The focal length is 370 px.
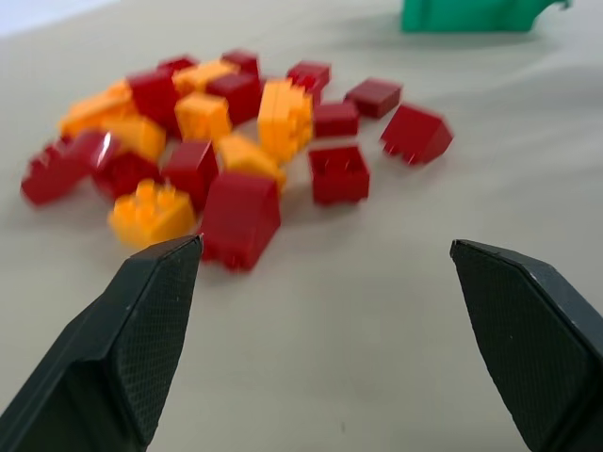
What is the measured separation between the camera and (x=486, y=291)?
8.5 centimetres

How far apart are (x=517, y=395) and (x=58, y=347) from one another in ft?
0.271

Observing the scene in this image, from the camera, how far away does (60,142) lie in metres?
0.245

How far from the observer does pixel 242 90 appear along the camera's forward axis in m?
0.275

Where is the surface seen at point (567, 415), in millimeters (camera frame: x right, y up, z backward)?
(44, -32, -61)

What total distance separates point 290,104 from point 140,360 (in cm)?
20.7

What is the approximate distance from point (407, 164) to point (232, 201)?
11.7 centimetres

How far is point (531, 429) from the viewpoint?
68mm

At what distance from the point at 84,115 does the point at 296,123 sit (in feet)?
0.483

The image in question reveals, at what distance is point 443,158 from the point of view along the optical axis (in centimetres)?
23.6

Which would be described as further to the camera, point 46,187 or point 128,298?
point 46,187

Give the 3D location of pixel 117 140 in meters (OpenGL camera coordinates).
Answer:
(-0.116, 0.054, -0.232)

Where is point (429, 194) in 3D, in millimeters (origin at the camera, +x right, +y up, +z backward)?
(72, 19, -210)

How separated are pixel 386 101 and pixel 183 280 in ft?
0.783

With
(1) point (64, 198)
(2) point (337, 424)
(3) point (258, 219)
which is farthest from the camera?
(1) point (64, 198)

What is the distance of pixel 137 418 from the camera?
0.063m

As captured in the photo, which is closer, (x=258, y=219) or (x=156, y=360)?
(x=156, y=360)

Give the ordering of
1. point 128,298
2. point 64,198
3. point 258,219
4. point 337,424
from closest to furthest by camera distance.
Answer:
1. point 128,298
2. point 337,424
3. point 258,219
4. point 64,198

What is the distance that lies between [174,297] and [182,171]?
0.433 ft

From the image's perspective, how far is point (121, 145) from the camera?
0.242 meters

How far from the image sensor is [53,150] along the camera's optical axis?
229mm

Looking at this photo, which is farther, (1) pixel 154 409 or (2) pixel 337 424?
(2) pixel 337 424

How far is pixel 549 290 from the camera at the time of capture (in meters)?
0.068
